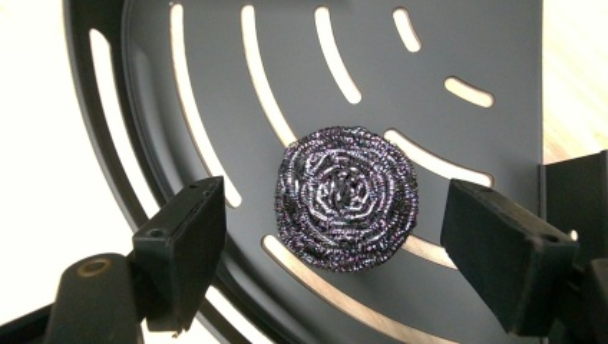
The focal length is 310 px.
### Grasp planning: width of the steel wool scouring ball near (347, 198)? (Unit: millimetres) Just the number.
54

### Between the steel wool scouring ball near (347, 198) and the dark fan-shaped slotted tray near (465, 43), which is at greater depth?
dark fan-shaped slotted tray

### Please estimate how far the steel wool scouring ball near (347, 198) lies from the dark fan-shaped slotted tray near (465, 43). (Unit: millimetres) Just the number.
106

